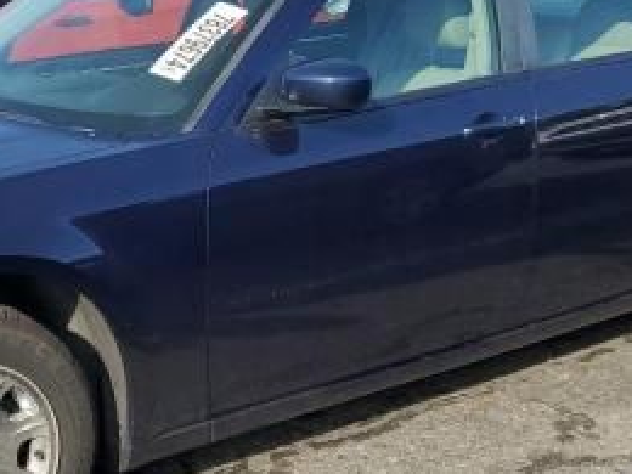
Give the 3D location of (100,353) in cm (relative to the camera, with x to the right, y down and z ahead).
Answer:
(-56, 30, 336)

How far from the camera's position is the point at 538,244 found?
14.2 feet

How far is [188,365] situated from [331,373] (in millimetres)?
530

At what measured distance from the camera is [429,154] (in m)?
3.94

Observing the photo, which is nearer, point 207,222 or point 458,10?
point 207,222

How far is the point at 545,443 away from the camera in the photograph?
4329mm

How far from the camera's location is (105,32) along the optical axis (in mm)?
4331

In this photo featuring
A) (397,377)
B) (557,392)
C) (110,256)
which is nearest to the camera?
(110,256)

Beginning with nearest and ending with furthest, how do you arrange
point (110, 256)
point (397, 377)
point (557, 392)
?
point (110, 256)
point (397, 377)
point (557, 392)

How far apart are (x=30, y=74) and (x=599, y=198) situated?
6.34ft

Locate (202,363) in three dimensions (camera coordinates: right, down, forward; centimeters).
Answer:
(-30, 34, 351)

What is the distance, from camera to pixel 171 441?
11.6ft

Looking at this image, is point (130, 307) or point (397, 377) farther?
point (397, 377)

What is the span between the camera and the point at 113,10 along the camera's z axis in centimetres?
439

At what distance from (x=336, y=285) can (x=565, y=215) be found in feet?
3.30

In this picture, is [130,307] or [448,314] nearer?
[130,307]

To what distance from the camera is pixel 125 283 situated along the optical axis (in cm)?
330

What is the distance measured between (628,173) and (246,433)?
5.27 ft

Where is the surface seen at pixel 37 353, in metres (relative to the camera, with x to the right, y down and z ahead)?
(-0.68, 0.29, 3.16)

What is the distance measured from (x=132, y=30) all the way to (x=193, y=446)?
4.63 feet

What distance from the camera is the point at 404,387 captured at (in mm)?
4760

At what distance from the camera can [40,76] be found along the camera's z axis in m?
4.09

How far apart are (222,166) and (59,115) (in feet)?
1.80
